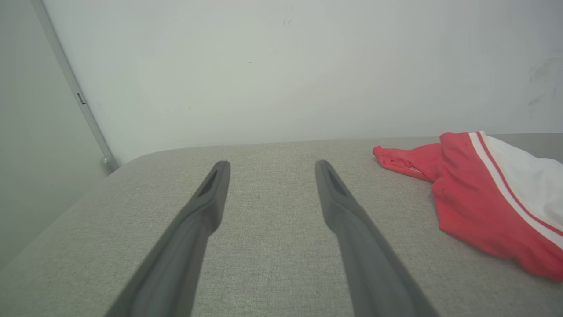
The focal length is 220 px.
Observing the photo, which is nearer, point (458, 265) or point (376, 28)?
point (458, 265)

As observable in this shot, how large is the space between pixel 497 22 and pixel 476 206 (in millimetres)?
616

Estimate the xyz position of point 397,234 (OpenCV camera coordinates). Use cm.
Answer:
(13.3, 9.4, 24.4)

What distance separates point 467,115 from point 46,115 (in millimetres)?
1221

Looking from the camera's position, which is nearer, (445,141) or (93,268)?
(93,268)

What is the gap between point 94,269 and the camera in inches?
9.28

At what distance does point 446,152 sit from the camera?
0.923 feet

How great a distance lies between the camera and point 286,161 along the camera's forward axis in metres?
0.407

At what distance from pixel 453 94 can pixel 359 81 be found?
0.288m

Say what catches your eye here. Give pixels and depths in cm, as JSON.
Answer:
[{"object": "garment", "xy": [492, 202], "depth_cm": 21.9}]

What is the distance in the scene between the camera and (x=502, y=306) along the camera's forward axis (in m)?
0.174

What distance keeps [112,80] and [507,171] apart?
0.910 meters

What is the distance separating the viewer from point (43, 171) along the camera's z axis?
54.0 cm

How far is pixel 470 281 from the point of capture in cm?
19.4

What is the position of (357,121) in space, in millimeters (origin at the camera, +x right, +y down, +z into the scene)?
(241, -95, 674)

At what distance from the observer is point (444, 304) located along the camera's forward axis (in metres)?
0.181

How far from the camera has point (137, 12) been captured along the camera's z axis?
558 millimetres

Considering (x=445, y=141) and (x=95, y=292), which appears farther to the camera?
(x=445, y=141)
